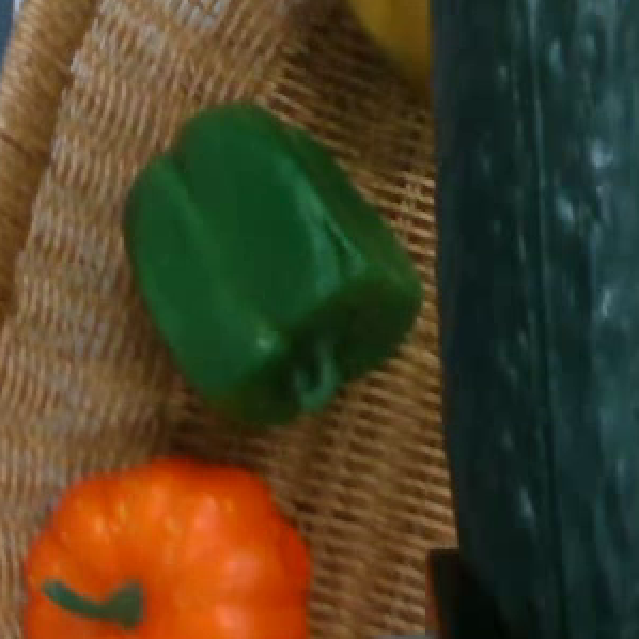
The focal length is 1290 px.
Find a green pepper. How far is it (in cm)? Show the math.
Location: (278, 285)
Edges: (169, 150), (347, 380)
Size in the image = √((347 - 169)² + (380 - 150)²) = 291 px
Physical size ≈ 8.2 cm
Depth = focal length × physical size / size in the image = 1290 × 8.2 / 291 = 36.4 cm
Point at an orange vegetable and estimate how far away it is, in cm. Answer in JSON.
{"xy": [165, 571], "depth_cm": 34.8}
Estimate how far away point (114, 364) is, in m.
0.406
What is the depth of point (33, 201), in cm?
38.1
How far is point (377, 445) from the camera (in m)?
0.393
